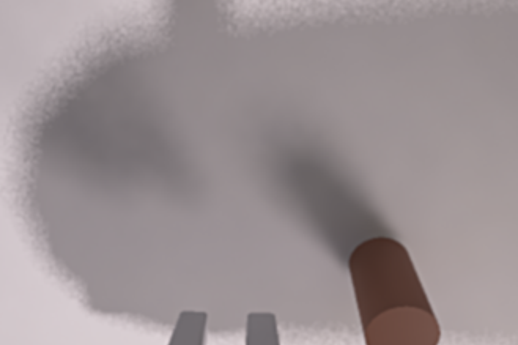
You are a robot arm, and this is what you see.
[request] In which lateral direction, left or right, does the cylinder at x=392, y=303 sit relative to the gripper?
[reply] right
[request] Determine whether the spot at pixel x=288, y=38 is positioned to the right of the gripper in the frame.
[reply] yep
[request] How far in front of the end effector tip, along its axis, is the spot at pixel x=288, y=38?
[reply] 3.2 centimetres
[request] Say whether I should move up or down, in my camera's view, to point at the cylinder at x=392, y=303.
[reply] up
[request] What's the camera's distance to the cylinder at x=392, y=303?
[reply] 13.6 centimetres
